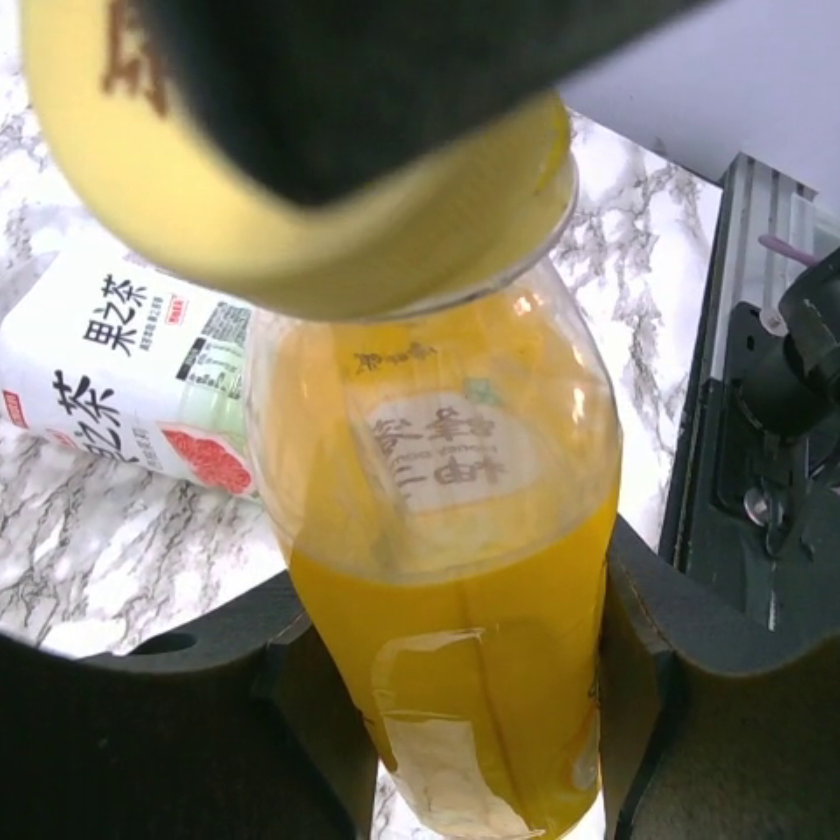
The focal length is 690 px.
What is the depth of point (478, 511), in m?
0.077
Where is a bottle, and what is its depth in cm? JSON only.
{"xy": [434, 445], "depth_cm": 7.3}
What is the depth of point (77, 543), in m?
0.319
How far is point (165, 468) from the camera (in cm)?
32.4
